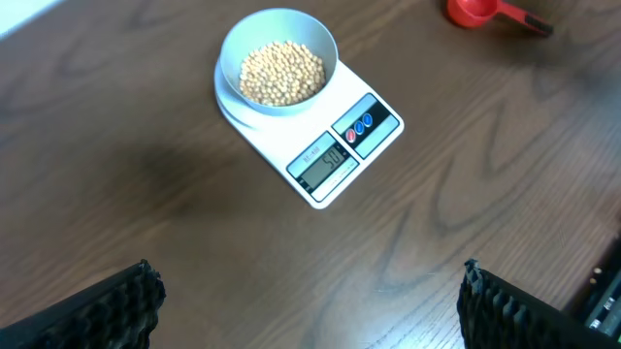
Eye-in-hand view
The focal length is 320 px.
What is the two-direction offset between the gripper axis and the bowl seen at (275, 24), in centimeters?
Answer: 4.3 centimeters left, 6.8 centimeters up
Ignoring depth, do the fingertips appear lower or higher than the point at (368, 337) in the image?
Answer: higher
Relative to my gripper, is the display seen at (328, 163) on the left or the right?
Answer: right
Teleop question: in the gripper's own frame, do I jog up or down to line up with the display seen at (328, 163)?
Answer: down
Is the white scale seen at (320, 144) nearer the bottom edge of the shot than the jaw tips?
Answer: no
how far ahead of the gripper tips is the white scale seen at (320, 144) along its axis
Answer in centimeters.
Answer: approximately 27.0 centimeters
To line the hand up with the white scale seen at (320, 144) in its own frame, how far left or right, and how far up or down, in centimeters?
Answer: 0.8 centimeters right, 5.7 centimeters down
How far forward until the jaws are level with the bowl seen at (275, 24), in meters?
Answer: approximately 0.315 meters
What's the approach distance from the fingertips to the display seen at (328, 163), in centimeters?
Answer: approximately 25.8 centimeters
